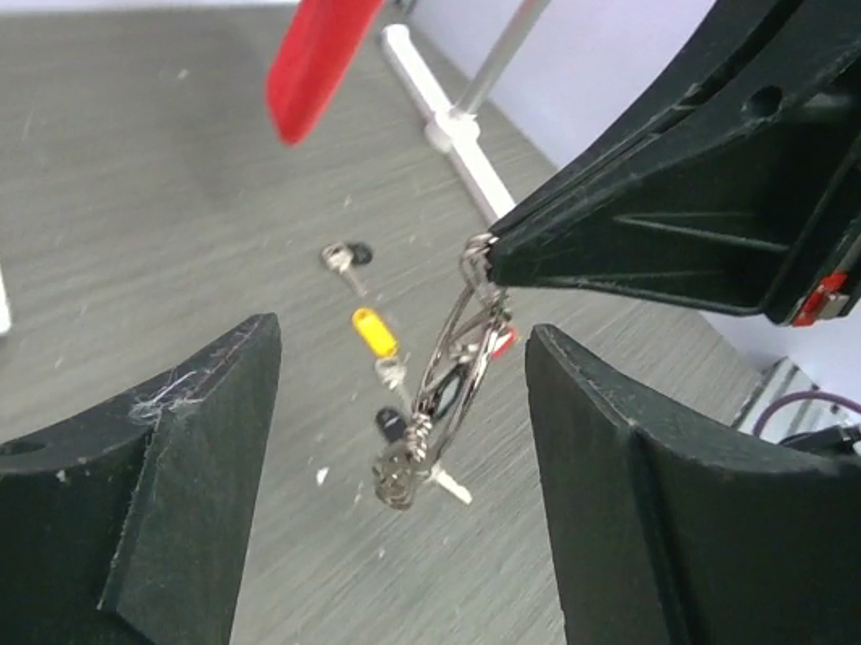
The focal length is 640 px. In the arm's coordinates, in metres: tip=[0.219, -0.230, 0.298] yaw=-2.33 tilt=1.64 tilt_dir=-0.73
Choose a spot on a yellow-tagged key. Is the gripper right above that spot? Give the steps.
Yellow-tagged key: at (369, 322)
Spot straight below the gripper: (193, 630)
Error right in the picture: about 0.088 m
Error up in the picture: about 0.234 m
Picture right, in the arm's axes = (cos(yaw), sin(yaw)) = (cos(-2.33), sin(-2.33)) = (-0.688, -0.725)
Picture up, in the arm's axes = (-sin(yaw), cos(yaw)) = (0.725, -0.688)
Move = error right * picture right + error up * picture up = 0.088 * (-0.688, -0.725) + 0.234 * (0.725, -0.688) = (0.109, -0.225) m
New position = tip + move = (0.219, -0.230) + (0.109, -0.225) = (0.328, -0.455) m
Length of the move = sqrt(0.109^2 + (-0.225)^2) = 0.250 m
Lined up (within 0.02 m)? 0.250 >= 0.02, so no
